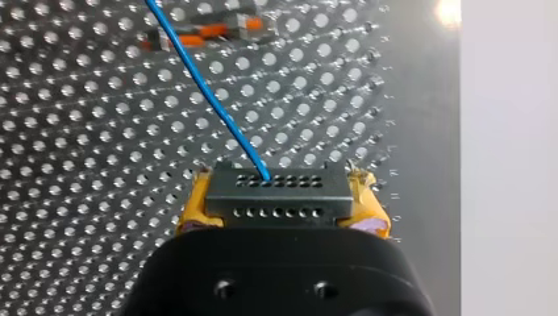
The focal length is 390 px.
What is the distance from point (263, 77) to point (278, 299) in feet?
0.77

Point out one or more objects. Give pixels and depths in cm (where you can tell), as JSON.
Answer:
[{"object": "connector", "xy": [277, 195], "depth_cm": 12.1}, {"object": "blue cable", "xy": [209, 99]}]

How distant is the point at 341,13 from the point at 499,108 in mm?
132

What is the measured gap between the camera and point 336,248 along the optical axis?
0.09 m

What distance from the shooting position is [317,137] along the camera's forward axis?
0.30m

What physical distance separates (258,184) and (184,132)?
198 millimetres

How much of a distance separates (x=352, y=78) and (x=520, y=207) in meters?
0.17

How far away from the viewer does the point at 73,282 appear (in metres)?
0.37

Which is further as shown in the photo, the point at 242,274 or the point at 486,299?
the point at 486,299

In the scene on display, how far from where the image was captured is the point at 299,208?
0.396 feet

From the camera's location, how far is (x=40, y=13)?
0.29m

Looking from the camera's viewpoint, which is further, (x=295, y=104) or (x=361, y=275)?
(x=295, y=104)

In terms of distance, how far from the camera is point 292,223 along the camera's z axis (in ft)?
0.41

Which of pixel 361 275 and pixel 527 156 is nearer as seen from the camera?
pixel 361 275

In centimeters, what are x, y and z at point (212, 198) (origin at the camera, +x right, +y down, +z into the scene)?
(-2.0, 1.1, 12.0)

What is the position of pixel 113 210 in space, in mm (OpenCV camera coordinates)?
(-141, 41, 340)

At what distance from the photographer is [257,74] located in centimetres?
29.1

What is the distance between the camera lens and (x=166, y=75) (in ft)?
0.97
